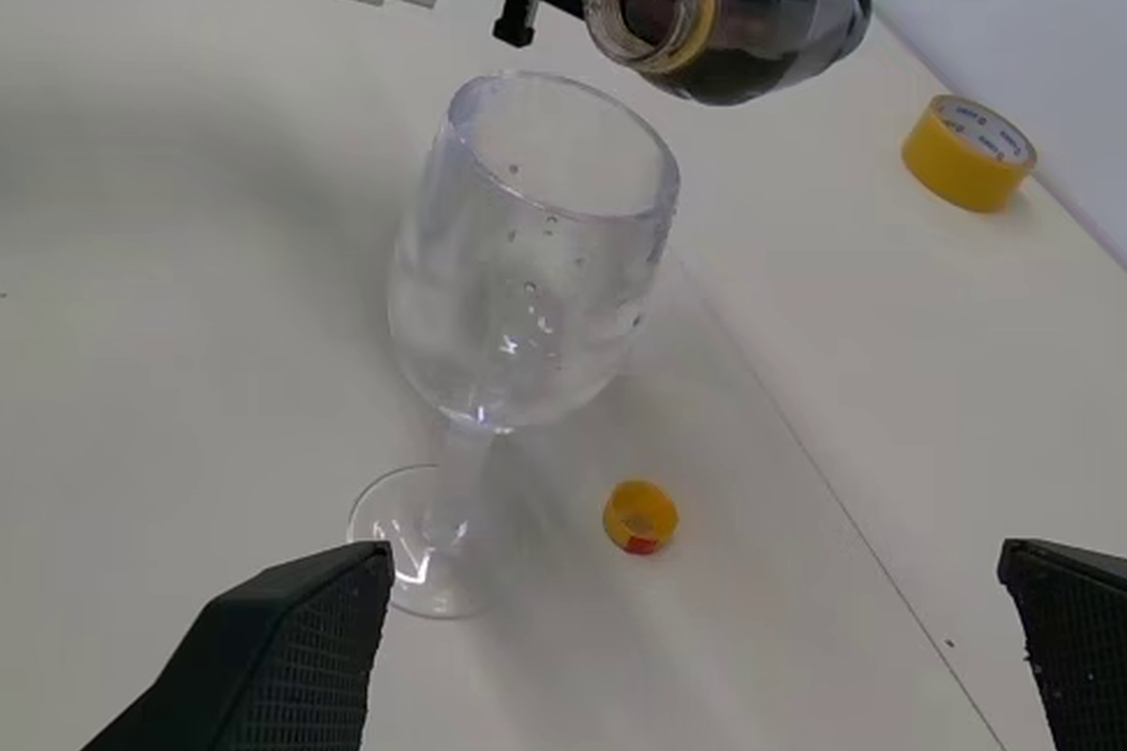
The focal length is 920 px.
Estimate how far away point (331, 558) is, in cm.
9.7
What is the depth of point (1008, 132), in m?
0.685
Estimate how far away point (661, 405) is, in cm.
43.1
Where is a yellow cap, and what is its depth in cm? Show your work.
Location: (640, 518)
Edge pixels: (608, 502), (673, 534)
Span in pixels = sqrt((673 - 608)^2 + (534 - 502)^2) = 72 px
Real span: about 2.9 cm
Distance = focal length * real span / span in pixels = 920 * 2.9 / 72 = 37.1 cm
